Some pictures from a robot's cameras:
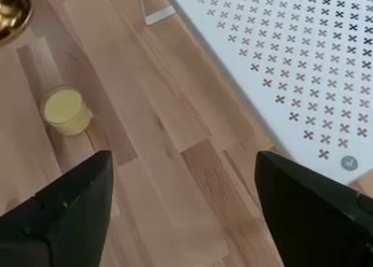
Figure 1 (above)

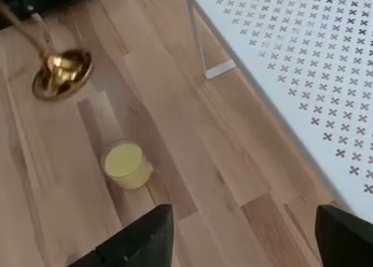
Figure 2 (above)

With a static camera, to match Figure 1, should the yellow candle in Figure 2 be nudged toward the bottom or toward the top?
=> toward the top
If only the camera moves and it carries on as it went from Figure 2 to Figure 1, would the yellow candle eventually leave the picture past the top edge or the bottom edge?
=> the top edge
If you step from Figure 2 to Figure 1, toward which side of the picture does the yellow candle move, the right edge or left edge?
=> left edge
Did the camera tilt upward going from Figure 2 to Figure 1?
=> no
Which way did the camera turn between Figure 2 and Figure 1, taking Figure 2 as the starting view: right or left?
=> right
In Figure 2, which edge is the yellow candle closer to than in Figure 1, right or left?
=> right
